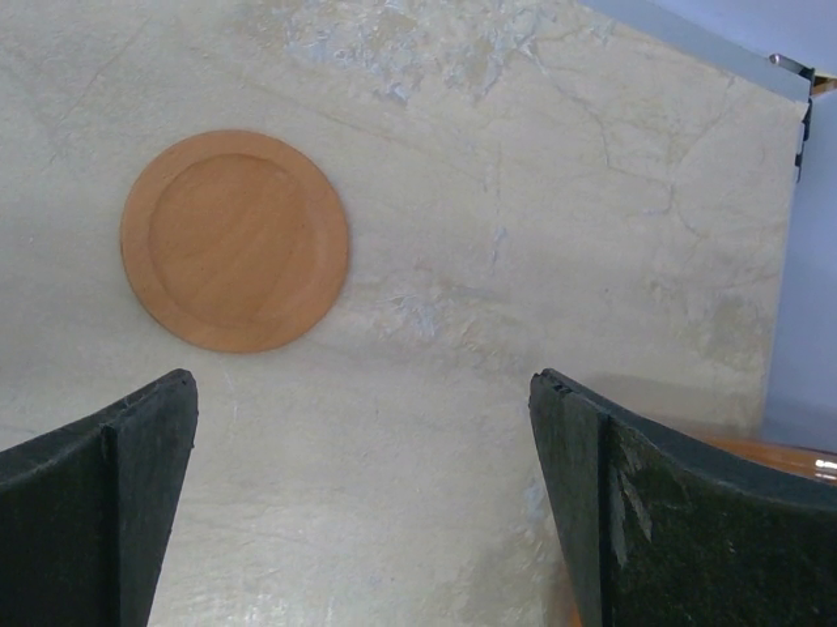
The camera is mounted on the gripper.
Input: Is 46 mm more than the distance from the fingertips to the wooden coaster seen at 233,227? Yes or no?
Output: No.
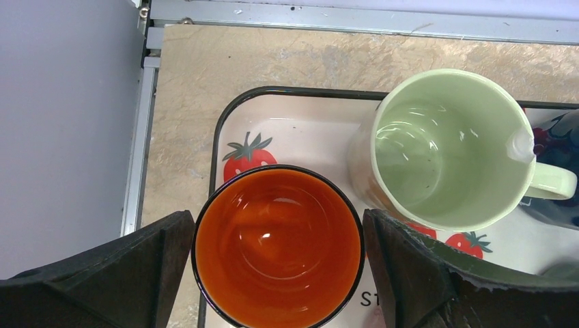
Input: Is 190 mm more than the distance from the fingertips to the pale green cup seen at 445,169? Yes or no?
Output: Yes.
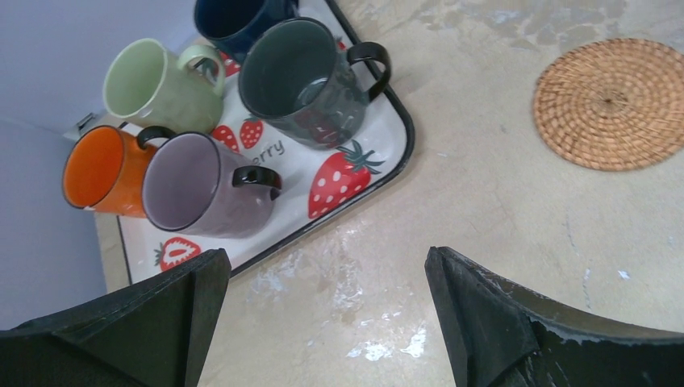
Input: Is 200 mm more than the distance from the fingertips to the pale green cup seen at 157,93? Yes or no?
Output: No.
